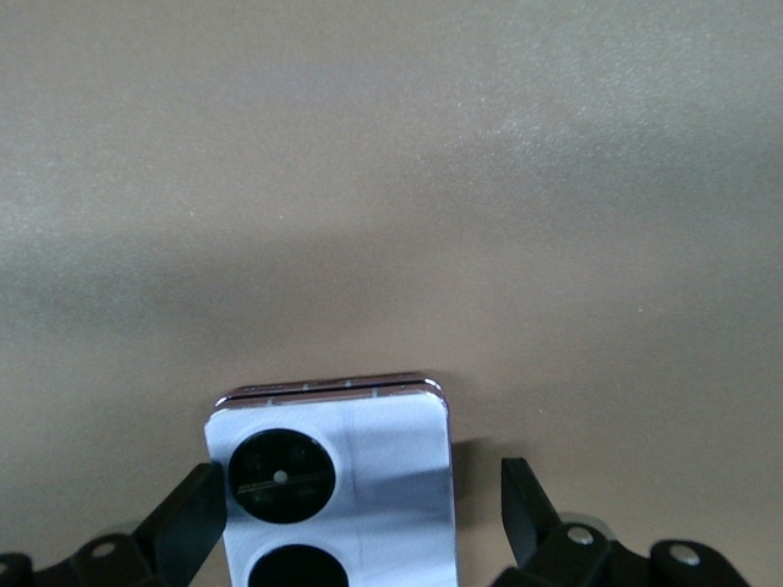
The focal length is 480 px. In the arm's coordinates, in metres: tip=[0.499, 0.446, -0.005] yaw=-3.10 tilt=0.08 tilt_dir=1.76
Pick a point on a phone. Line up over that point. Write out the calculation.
Phone: at (338, 465)
Where the gripper would land: (363, 467)
Error right in the image ≈ -0.005 m
Error up in the image ≈ 0.014 m
Image right, in the arm's axes = (cos(yaw), sin(yaw)) = (cos(-3.10), sin(-3.10)) = (-0.999, -0.042)
Image up, in the arm's axes = (-sin(yaw), cos(yaw)) = (0.042, -0.999)
Move = error right · image right + error up · image up = -0.005 · (-0.999, -0.042) + 0.014 · (0.042, -0.999) = (0.006, -0.014) m
New position = tip + move = (0.499, 0.446) + (0.006, -0.014) = (0.505, 0.432) m
Distance to move = √(0.006² + (-0.014)²) = 0.015 m
Lined up before the move (within 0.02 m)? 0.015 < 0.02, so yes
